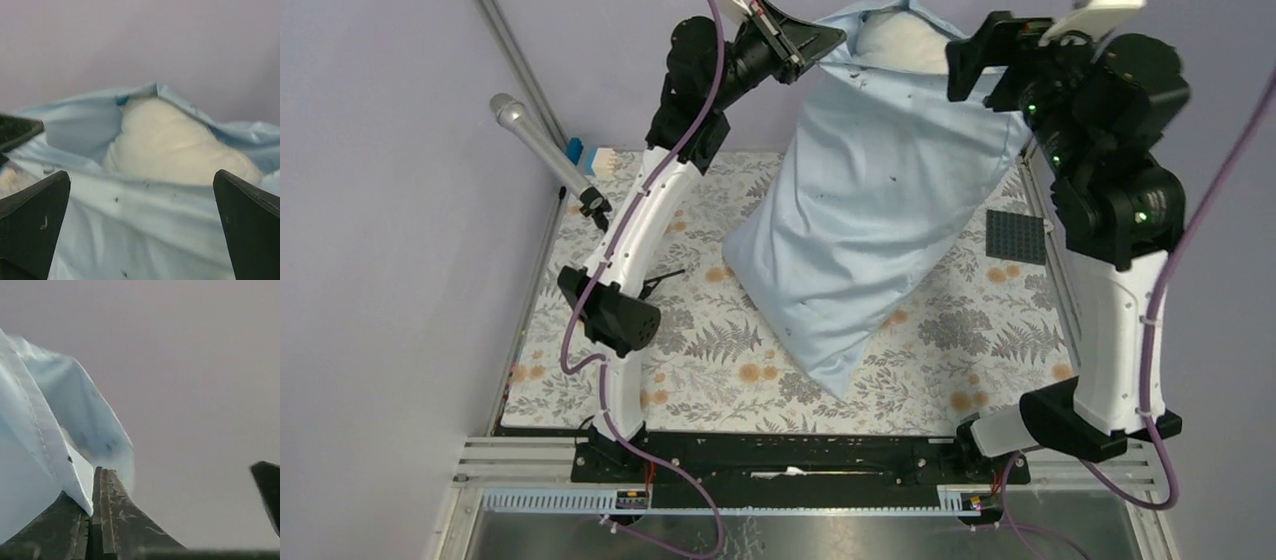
[INFO] depth to the point at (140, 287): 65 cm
[INFO] the point at (38, 295) z distance from camera: 67 cm
[INFO] the wall at pixel (270, 333) distance from viewpoint: 65 cm
[INFO] the point at (27, 303) z distance from camera: 68 cm
[INFO] Euclidean distance the point at (27, 303) to the wall at pixel (270, 333): 39 cm
[INFO] range to the point at (250, 431): 69 cm
[INFO] the point at (239, 346) depth from viewpoint: 66 cm
[INFO] depth at the point at (214, 494): 72 cm
